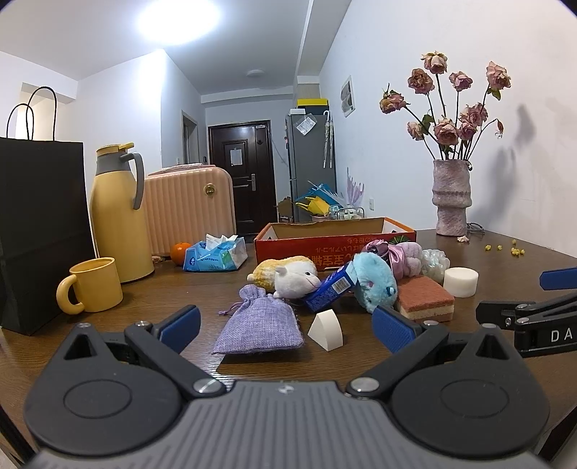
the blue carton @ (330, 290)-the point at (374, 174) closer to camera: the blue carton @ (330, 290)
closest to lens, the point at (172, 235) or the point at (174, 63): the point at (172, 235)
the point at (342, 142) observed depth: 2.76 metres
depth to the point at (139, 52): 2.26 metres
depth at the point at (303, 375): 0.24 metres
the point at (226, 279) distance to camera: 0.53 metres
